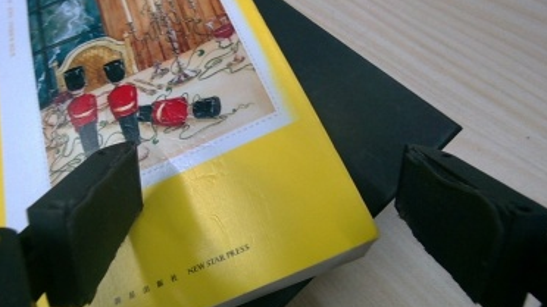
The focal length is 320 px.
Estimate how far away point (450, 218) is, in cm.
6.9
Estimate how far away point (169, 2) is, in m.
0.124
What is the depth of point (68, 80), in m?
0.119
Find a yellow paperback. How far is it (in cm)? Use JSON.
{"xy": [255, 219], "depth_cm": 8.8}
